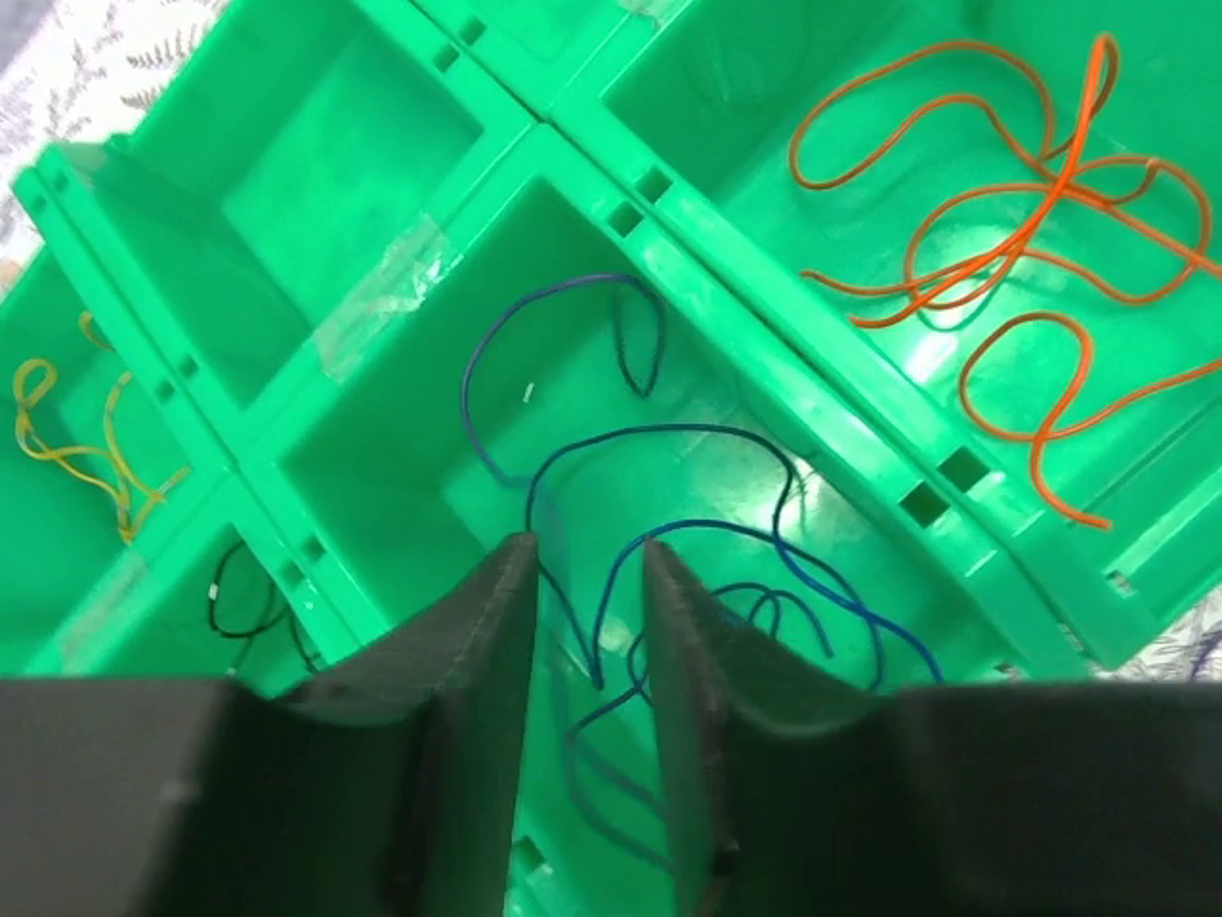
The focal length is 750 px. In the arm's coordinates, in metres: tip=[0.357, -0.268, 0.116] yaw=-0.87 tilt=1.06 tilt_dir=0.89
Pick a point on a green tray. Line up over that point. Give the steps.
Green tray: at (690, 109)
Going straight down, the gripper lands at: (682, 566)
Offset right in the picture ≈ 0.015 m
Offset up in the picture ≈ 0.118 m
Picture right, in the arm's axes = (cos(yaw), sin(yaw)) = (cos(-0.87), sin(-0.87)) = (0.645, -0.764)
Picture up, in the arm's axes = (-sin(yaw), cos(yaw)) = (0.764, 0.645)
Move = offset right × picture right + offset up × picture up = 0.015 × (0.645, -0.764) + 0.118 × (0.764, 0.645) = (0.100, 0.065) m
New position = tip + move = (0.357, -0.268) + (0.100, 0.065) = (0.457, -0.203) m
Length of the move = √(0.100² + 0.065²) = 0.119 m
Lined up to begin with (within 0.02 m)? 0.119 ≥ 0.02, so no
